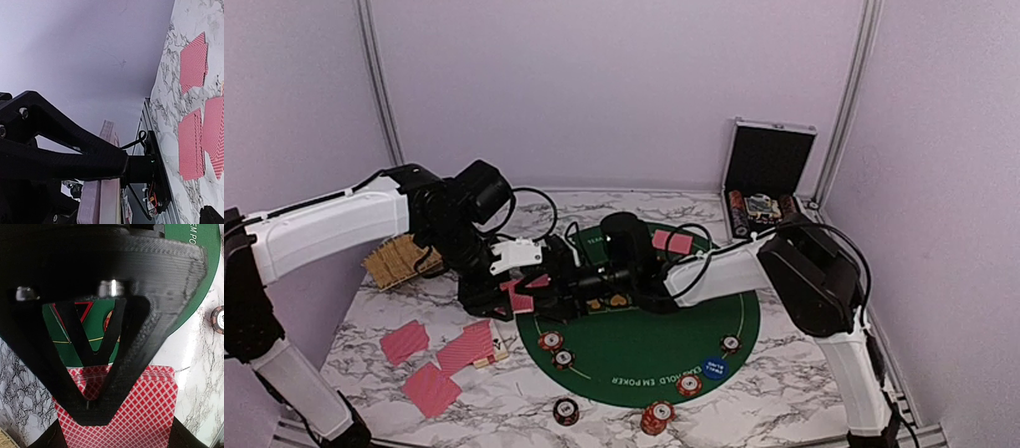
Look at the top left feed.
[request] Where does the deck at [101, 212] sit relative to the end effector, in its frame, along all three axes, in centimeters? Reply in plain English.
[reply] 1.8 cm to the left, 1.6 cm up and 0.8 cm back in the gripper frame.
